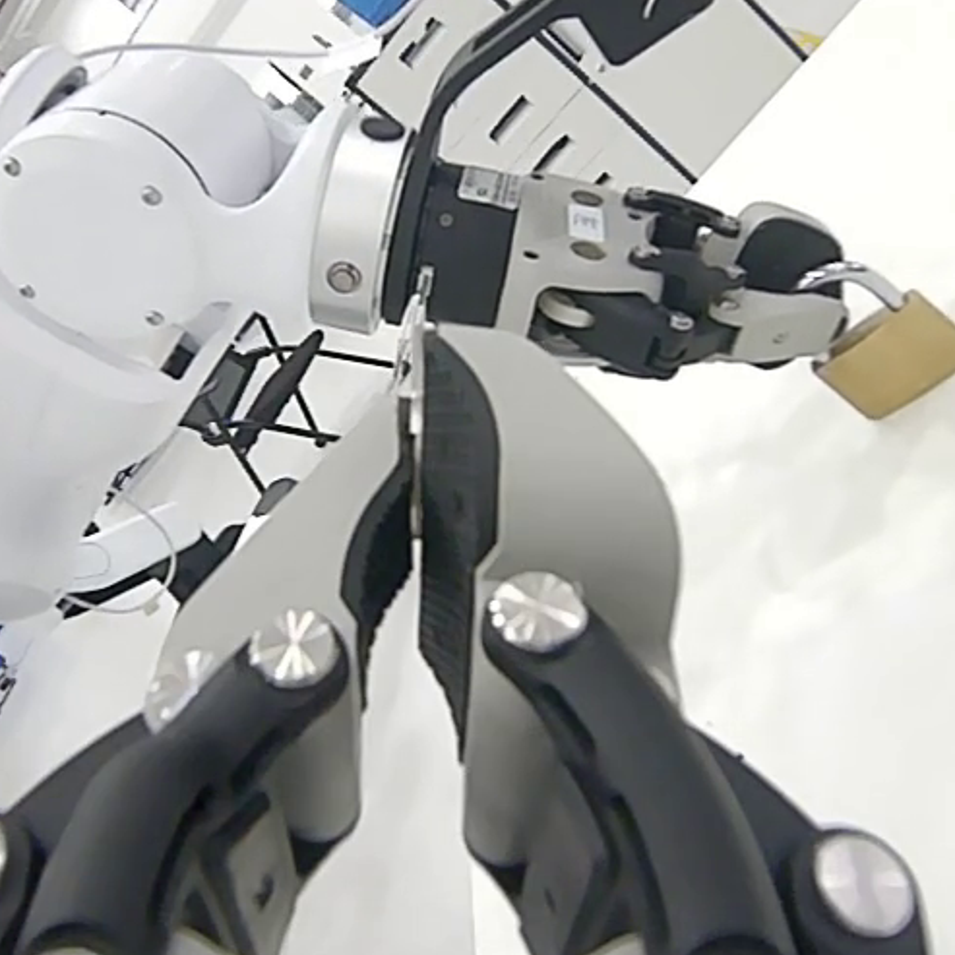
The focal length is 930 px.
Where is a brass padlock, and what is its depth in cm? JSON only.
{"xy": [905, 345], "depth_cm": 31.5}
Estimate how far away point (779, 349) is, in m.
0.311
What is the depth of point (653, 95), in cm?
204.1
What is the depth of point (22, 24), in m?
6.023
